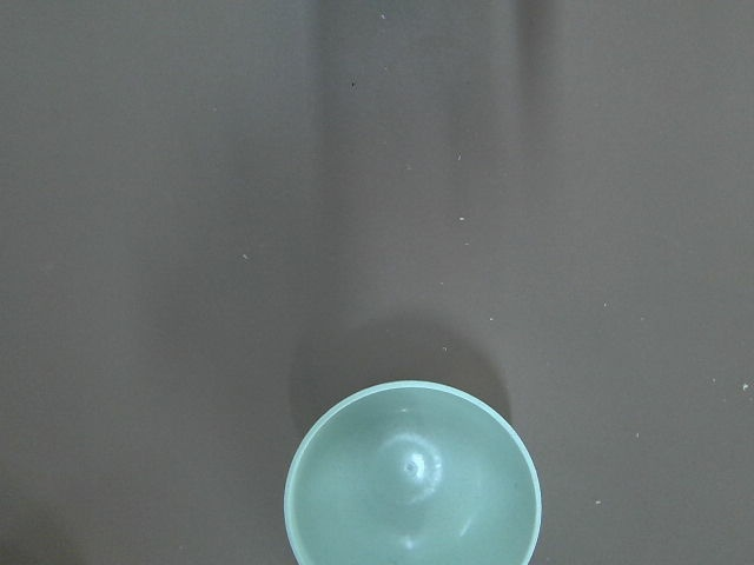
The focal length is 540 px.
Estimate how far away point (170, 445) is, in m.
0.34
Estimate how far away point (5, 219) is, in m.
0.34
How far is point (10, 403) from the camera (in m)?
0.35
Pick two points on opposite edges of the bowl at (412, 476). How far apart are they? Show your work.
Actual span ≈ 13.0 cm
Edges: (289, 473), (535, 473)
Span in pixels = 535 − 289 = 246 px
